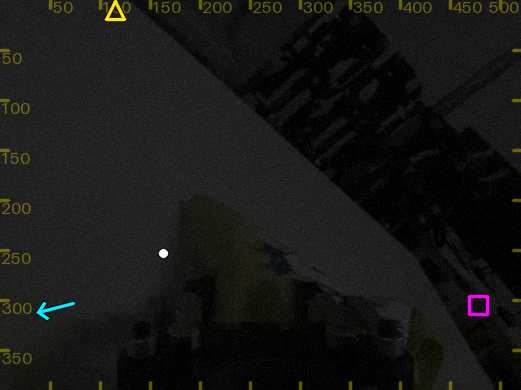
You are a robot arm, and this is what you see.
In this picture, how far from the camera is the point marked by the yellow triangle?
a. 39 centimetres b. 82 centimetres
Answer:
a
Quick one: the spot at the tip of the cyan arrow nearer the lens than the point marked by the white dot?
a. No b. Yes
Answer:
b
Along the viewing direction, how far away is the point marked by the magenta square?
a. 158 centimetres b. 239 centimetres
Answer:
a
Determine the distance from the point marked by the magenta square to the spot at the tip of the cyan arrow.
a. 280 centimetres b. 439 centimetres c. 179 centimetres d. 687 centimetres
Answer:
c
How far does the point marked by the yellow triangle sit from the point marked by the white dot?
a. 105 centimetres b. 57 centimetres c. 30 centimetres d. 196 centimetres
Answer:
c
